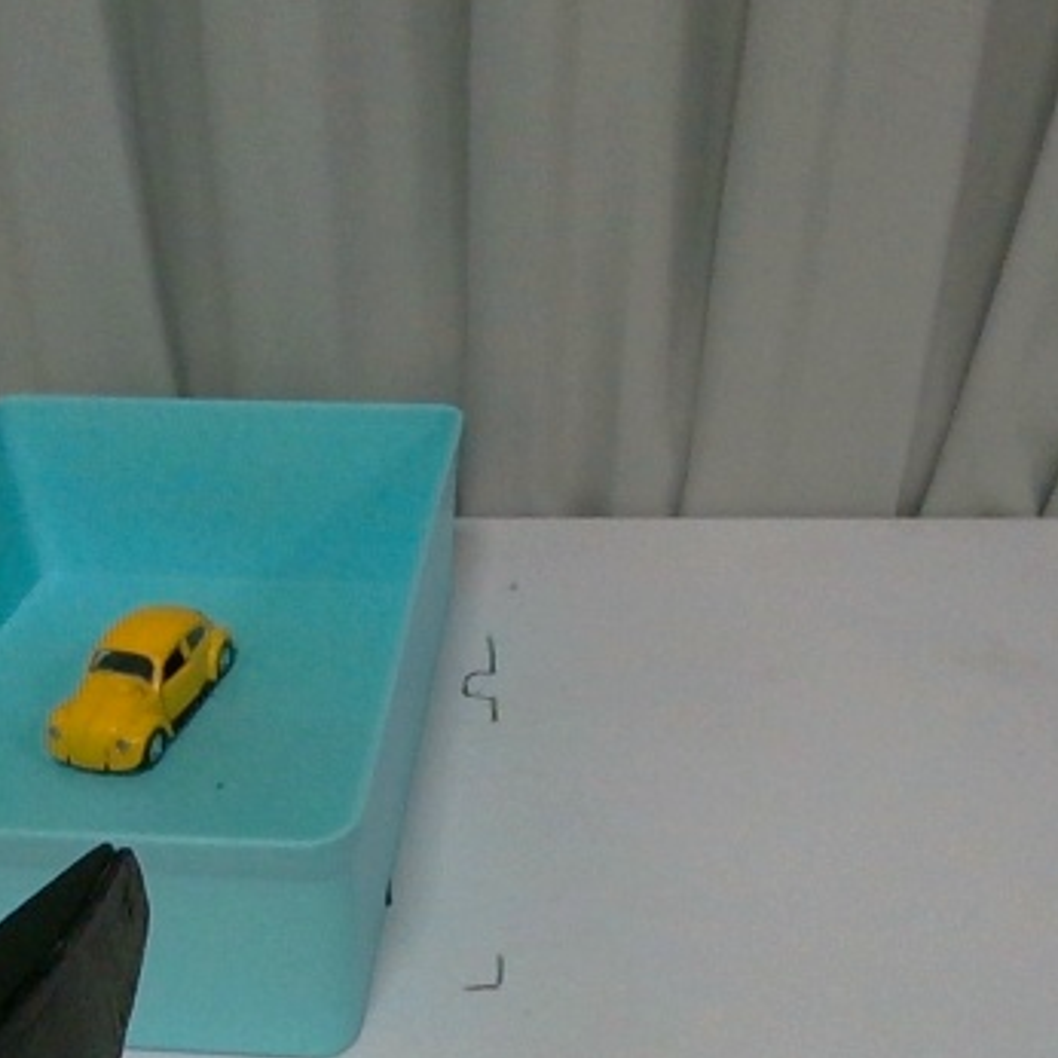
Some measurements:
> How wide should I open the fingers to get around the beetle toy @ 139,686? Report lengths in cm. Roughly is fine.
The beetle toy @ 139,686: about 4 centimetres.
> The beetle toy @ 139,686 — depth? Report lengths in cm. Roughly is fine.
Looks like 50 centimetres.
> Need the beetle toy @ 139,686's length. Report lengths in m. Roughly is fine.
close to 0.08 metres
